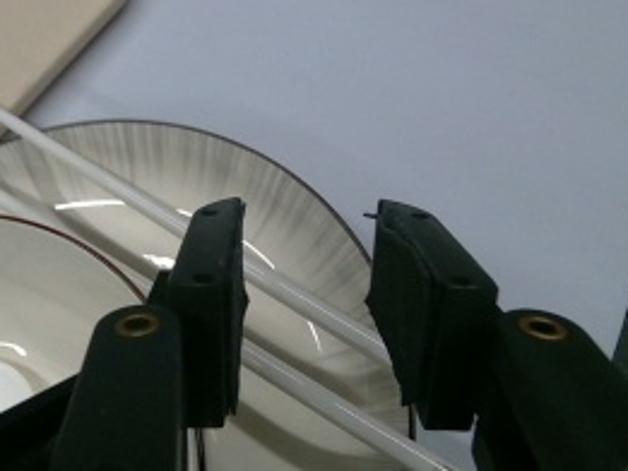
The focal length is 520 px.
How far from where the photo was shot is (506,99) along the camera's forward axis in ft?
0.79

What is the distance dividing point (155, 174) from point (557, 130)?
17.2 cm

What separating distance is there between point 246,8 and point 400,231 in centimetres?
19.1

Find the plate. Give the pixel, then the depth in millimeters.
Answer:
(116, 164), 183 millimeters

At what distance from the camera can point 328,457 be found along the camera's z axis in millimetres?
156

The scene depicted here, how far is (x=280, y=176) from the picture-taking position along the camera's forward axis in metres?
0.17

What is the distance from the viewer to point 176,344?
0.218 ft

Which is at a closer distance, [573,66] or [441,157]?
[441,157]

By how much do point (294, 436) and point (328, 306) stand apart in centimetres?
4.1

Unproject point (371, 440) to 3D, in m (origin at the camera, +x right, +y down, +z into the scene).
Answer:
(0.016, 0.057, 0.147)

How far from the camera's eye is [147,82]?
0.733 feet

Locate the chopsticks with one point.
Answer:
(27,133)

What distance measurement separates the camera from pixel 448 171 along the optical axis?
0.723 ft

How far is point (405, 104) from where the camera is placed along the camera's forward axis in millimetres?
233

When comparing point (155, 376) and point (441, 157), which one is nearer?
point (155, 376)

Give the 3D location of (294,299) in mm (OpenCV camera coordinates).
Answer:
(-7, 21, 173)

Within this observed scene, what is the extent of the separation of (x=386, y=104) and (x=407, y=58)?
29 mm

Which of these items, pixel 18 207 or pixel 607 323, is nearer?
pixel 18 207

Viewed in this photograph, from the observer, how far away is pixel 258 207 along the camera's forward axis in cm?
18.0
